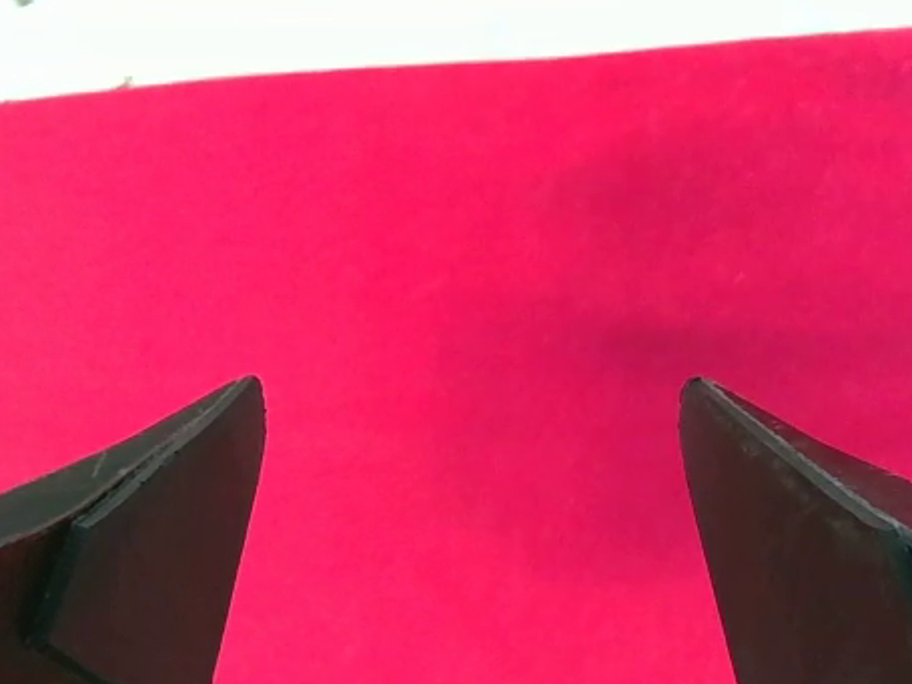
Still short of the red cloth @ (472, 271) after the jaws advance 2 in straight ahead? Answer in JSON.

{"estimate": true}

